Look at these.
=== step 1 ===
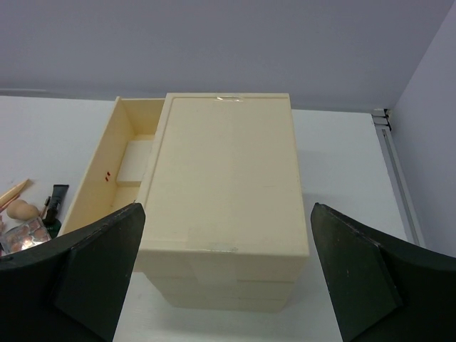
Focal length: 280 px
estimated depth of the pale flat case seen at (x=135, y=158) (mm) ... 392
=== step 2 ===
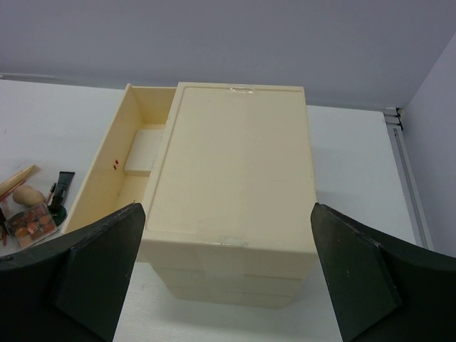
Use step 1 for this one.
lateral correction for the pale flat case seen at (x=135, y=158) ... left
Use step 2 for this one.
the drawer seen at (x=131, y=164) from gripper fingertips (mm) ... 252
